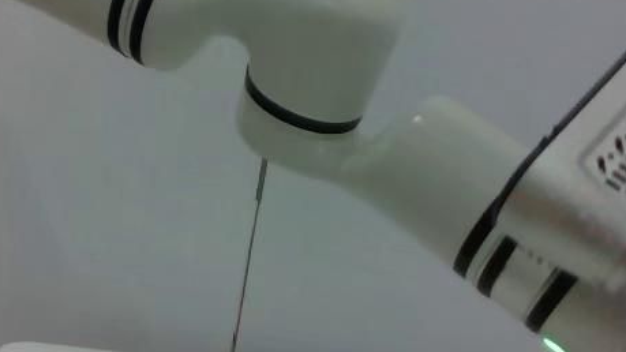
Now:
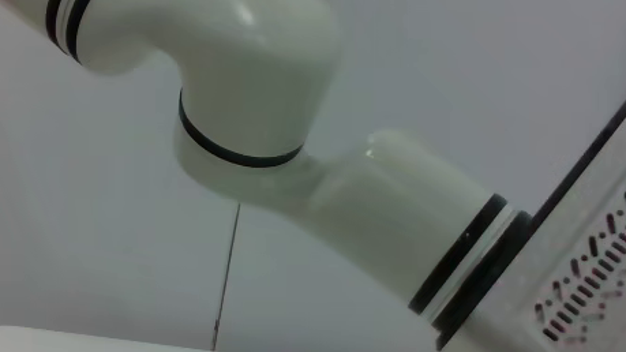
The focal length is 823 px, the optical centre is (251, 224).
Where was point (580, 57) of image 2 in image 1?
[596, 66]
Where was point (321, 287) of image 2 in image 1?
[338, 299]
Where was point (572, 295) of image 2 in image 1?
moved
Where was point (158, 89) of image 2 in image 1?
[174, 104]
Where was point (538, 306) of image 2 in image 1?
moved
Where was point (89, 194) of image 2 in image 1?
[106, 209]
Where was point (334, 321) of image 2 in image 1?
[353, 333]
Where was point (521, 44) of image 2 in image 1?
[537, 53]
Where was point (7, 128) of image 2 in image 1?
[25, 145]
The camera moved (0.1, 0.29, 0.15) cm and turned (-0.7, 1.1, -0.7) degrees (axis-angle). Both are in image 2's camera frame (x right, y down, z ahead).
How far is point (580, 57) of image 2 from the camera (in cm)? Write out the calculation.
Match in image 1: (596, 66)
Lens distortion: small
With the camera's turn undone = (596, 66) rotated by (0.7, -1.1, 0.7) degrees = (580, 61)
Parallax in y = 61 - 57 = 4 px, too small to triangulate
Depth by eye: about 80.1 cm
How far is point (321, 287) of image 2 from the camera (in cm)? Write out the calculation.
Match in image 1: (338, 299)
Lens distortion: small
With the camera's turn undone = (338, 299) rotated by (0.7, -1.1, 0.7) degrees = (321, 290)
Parallax in y = 290 - 287 = 3 px, too small to triangulate
Depth by eye: about 82.7 cm
